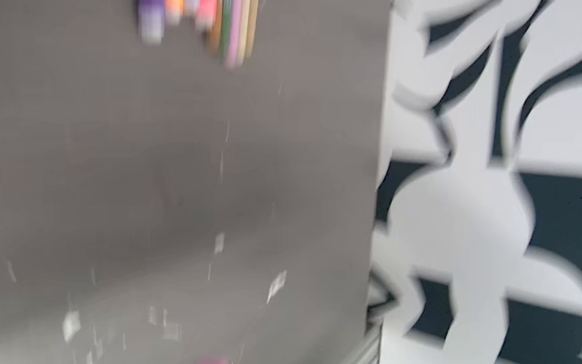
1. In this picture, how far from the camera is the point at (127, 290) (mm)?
267 millimeters
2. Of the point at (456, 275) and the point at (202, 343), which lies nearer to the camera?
the point at (202, 343)
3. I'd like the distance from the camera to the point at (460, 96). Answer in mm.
686 millimeters
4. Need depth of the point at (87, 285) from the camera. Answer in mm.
239 millimeters
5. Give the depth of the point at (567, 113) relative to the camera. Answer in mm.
634 millimeters
